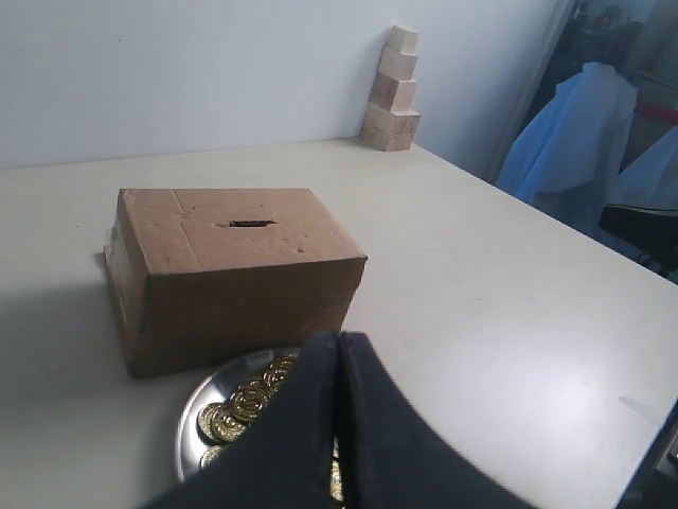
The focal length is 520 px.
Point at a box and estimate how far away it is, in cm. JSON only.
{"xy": [228, 270], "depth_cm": 40.4}
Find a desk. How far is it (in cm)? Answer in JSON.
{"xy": [477, 298], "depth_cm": 65.3}
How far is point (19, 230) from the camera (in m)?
0.549
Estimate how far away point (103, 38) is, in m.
0.644
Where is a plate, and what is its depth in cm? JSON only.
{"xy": [189, 423], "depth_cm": 38.5}
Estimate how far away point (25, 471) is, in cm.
33.8
